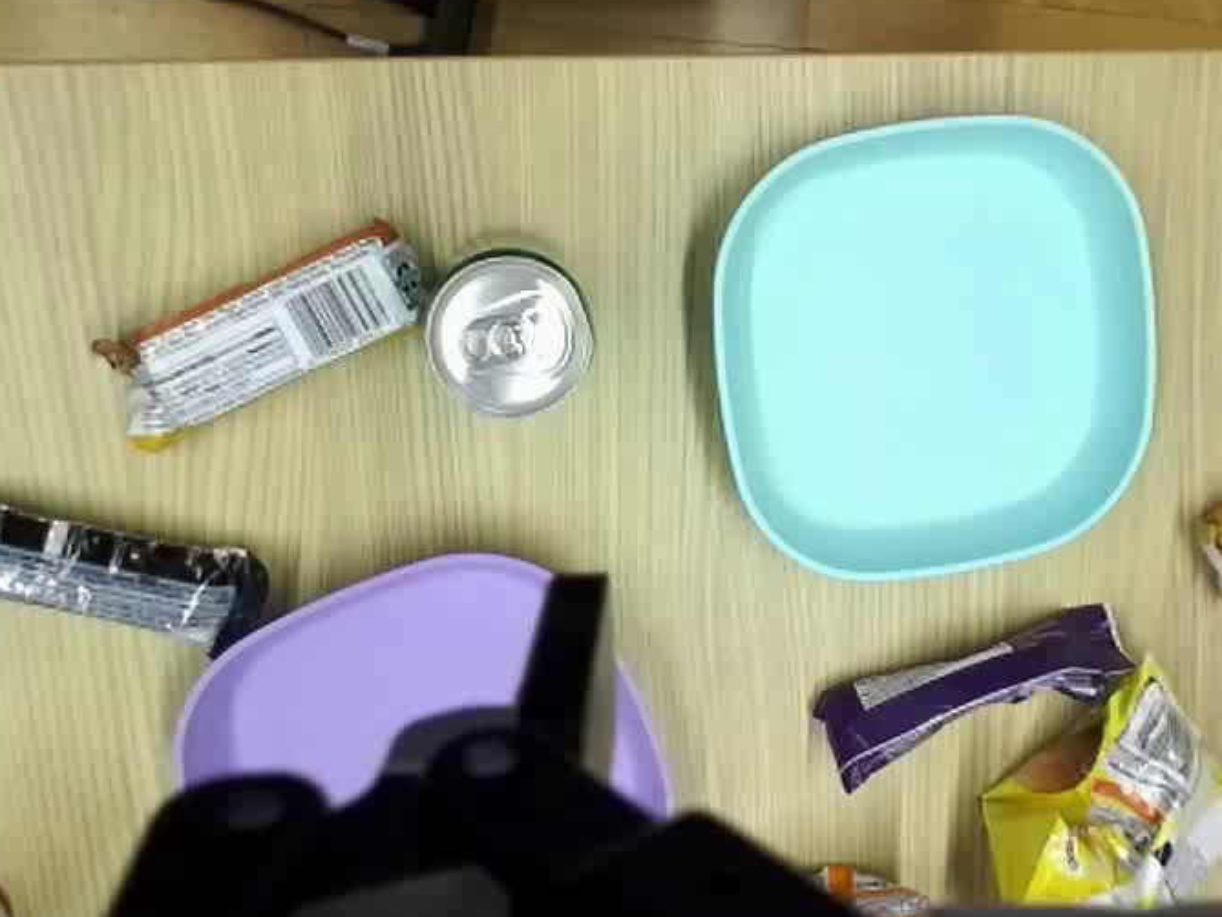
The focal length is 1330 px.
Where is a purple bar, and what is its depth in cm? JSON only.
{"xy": [974, 689], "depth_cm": 57.5}
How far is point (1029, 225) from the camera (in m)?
0.57
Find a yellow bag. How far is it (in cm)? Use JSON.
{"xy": [1095, 815], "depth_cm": 59.6}
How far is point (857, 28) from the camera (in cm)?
127.3
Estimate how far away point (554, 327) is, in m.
0.44
